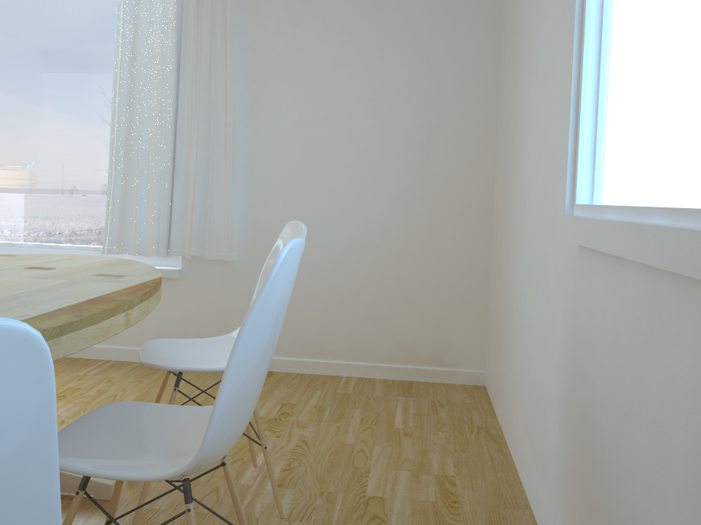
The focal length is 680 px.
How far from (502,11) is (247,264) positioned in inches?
75.9

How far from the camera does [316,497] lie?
2271mm

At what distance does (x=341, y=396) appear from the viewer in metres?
3.40

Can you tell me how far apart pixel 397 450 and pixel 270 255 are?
0.95 meters

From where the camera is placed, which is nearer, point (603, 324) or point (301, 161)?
point (603, 324)

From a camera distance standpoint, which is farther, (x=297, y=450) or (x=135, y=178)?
(x=135, y=178)

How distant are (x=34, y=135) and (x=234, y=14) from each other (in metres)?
1.40

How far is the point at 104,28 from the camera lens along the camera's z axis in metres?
3.81

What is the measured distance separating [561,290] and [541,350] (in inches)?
12.9

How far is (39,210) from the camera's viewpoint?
12.9ft

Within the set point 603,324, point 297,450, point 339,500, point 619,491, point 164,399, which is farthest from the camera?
point 164,399

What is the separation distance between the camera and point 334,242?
12.2 feet

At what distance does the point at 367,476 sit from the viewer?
245cm

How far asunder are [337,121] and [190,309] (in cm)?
134

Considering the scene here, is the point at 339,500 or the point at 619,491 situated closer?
the point at 619,491

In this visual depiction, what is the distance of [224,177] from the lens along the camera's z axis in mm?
3666

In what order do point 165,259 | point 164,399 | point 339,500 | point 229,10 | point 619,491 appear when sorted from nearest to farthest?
point 619,491 → point 339,500 → point 164,399 → point 229,10 → point 165,259

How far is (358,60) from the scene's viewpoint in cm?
360

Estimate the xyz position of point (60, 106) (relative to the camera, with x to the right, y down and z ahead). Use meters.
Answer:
(-1.69, -0.91, 3.87)

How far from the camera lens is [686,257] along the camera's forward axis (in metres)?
0.94

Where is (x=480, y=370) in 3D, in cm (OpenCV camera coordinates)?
(70, 58, 370)

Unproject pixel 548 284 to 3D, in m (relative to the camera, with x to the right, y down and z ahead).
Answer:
(0.61, 0.07, 2.11)

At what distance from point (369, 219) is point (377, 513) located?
71.3 inches
